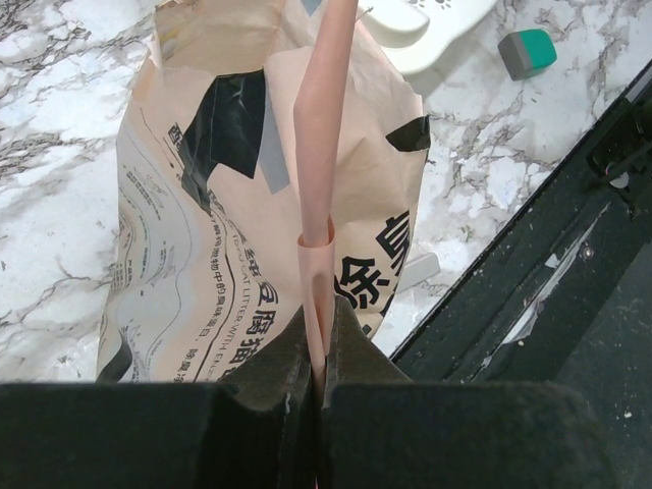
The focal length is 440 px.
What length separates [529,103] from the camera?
451 millimetres

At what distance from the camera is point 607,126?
1.552ft

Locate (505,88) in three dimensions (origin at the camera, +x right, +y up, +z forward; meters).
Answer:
(0.186, 0.162, 0.446)

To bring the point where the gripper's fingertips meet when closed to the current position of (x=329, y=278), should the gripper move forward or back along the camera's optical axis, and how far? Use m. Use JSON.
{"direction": "back", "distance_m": 0.055}

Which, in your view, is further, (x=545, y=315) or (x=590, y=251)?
(x=590, y=251)

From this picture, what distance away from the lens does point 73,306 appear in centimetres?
31.3

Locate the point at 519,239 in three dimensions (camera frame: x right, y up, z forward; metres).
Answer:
(0.187, 0.004, 0.415)

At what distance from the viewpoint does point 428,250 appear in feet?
1.28

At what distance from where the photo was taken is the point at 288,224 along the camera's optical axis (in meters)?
0.14

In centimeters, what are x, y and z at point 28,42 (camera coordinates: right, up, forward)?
(-22.2, 15.1, 34.0)

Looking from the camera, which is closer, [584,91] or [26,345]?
[26,345]

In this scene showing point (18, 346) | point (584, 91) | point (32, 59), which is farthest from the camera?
point (584, 91)

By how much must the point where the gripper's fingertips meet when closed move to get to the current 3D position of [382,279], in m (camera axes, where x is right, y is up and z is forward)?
(0.021, 0.007, 0.017)

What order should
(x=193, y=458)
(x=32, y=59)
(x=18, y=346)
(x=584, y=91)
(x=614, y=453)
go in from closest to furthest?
(x=193, y=458), (x=18, y=346), (x=32, y=59), (x=614, y=453), (x=584, y=91)

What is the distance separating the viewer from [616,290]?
431 millimetres

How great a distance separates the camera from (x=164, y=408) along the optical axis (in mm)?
33

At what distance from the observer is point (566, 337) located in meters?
0.41

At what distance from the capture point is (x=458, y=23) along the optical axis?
341 mm

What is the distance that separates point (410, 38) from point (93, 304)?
29.5 cm

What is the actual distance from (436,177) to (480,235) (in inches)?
2.68

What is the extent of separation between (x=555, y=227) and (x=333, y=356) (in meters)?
0.41

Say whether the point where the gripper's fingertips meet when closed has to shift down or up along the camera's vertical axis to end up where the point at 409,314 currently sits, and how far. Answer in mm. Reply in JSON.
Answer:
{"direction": "down", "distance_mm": 39}

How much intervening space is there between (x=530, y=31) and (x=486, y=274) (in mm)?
258

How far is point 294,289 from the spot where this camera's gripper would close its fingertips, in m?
0.01

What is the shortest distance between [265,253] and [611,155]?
0.46 metres

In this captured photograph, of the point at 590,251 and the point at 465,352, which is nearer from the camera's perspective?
the point at 465,352

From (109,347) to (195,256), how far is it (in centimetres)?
8.6
